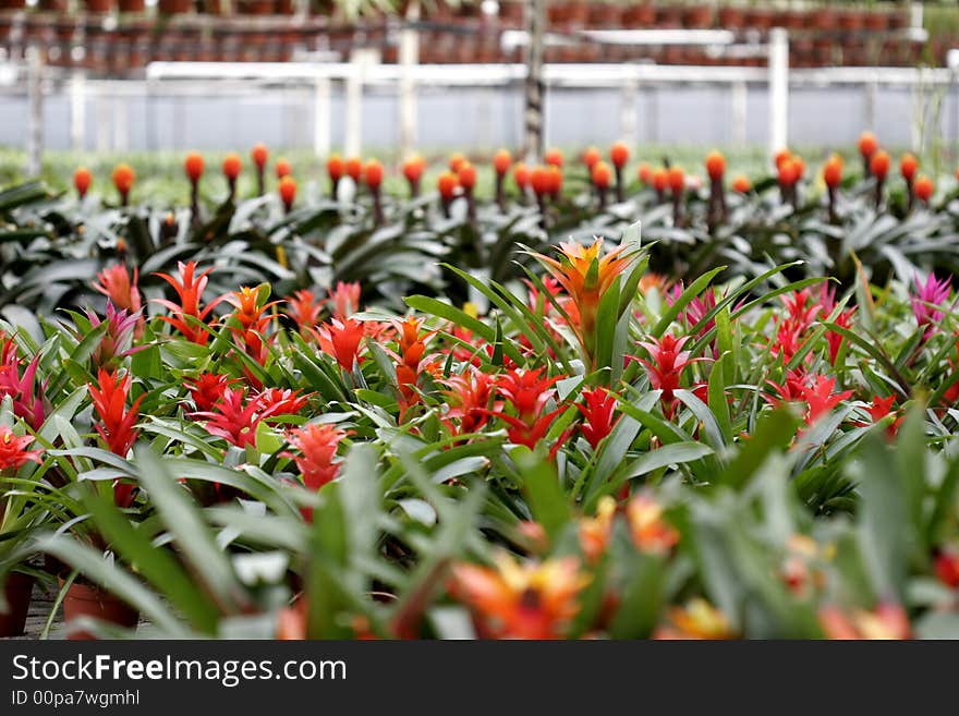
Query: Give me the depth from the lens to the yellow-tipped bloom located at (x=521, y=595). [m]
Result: 1.96
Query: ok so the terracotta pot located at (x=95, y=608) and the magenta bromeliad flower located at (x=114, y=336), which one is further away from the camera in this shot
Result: magenta bromeliad flower
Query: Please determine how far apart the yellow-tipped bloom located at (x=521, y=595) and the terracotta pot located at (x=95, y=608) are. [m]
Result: 1.06
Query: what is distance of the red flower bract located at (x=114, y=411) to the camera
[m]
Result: 2.82
